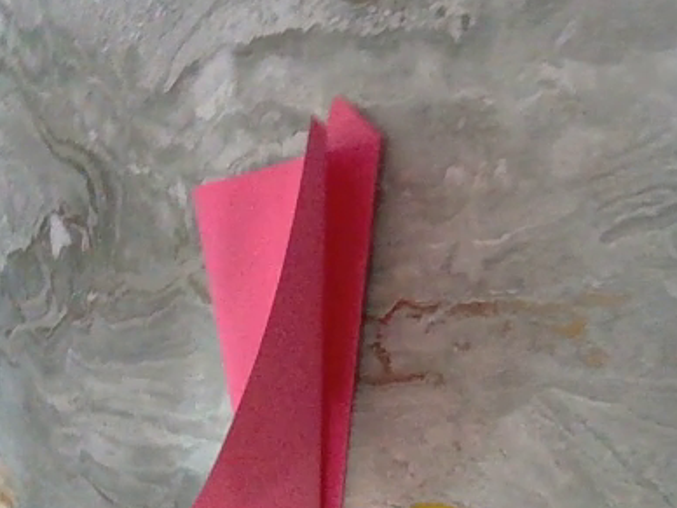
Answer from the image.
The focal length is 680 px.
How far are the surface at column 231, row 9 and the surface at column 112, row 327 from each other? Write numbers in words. Fourteen centimetres
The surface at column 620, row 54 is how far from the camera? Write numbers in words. Eleven centimetres
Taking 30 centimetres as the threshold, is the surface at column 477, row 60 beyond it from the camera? No
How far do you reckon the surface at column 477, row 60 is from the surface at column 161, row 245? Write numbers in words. Fourteen centimetres
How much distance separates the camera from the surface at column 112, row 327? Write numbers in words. Twenty-seven centimetres
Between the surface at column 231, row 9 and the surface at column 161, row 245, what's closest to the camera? The surface at column 231, row 9
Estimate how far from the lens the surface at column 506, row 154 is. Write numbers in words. Thirteen centimetres
